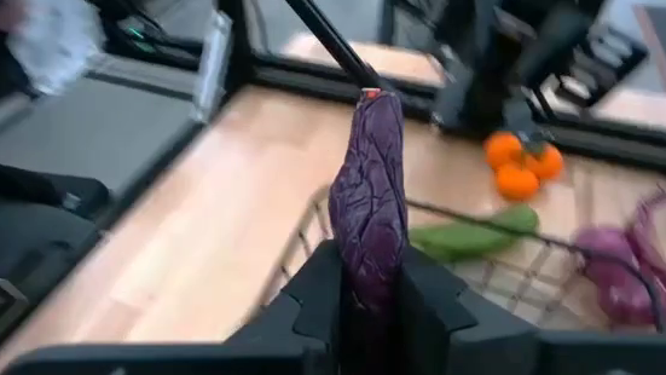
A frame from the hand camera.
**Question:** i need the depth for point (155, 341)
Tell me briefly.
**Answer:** About 13.3 in.

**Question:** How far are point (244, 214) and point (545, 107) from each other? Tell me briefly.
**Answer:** Close to 16.1 in.

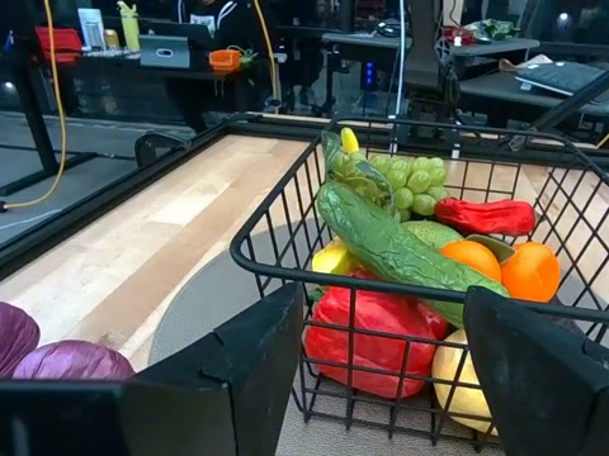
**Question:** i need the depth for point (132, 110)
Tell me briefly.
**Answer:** About 144.1 in.

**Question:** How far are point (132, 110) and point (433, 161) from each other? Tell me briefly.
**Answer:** Close to 148.5 in.

